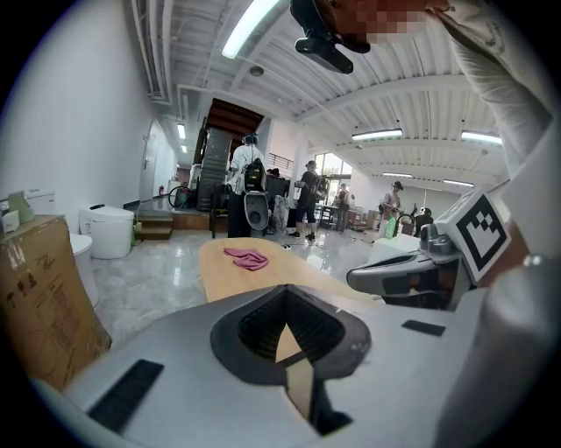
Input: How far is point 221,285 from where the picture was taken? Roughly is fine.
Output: Approx. 0.4 meters
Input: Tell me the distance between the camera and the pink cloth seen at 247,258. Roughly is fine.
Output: Approx. 0.6 meters
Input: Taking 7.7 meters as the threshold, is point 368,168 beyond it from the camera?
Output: No
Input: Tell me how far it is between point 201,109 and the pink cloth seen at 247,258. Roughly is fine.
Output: Approx. 3.6 meters
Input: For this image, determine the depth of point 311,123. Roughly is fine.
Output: Approx. 2.9 meters
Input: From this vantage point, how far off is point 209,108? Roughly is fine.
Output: Approx. 2.1 meters
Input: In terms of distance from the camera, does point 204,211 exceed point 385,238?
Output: Yes
